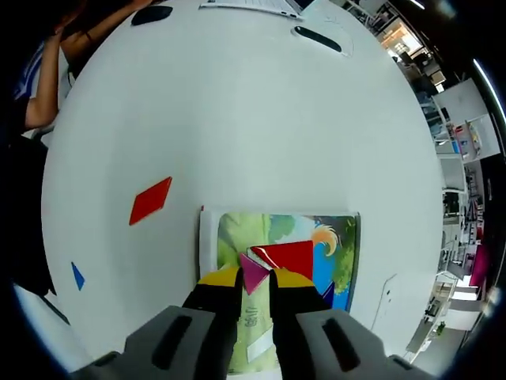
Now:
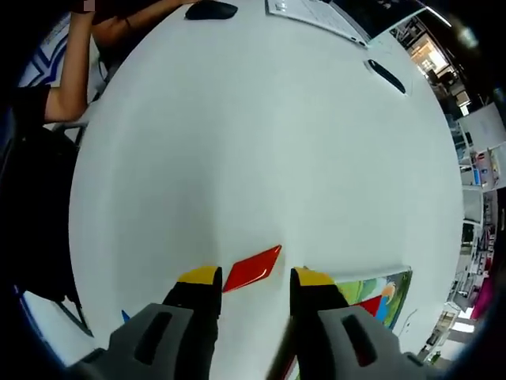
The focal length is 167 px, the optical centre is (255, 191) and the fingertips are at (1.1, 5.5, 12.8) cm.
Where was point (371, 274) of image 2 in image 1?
[291, 214]
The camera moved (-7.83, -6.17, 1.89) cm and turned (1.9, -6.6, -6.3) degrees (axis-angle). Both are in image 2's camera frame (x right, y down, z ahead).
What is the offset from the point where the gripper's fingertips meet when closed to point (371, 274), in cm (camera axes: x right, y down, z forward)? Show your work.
Same point in image 1: (291, 214)
Lens distortion: too large to triangulate
Depth by eye ≈ 13.9 cm
Right of the camera ≈ 13.4 cm
Down from the camera ≈ 9.5 cm
From the fingertips = (right, down, depth) - fingertips = (13.4, 9.5, 13.9) - (1.1, 5.5, 12.8) = (12.3, 4.0, 1.1) cm
Would the fingertips close on that exact spot? no
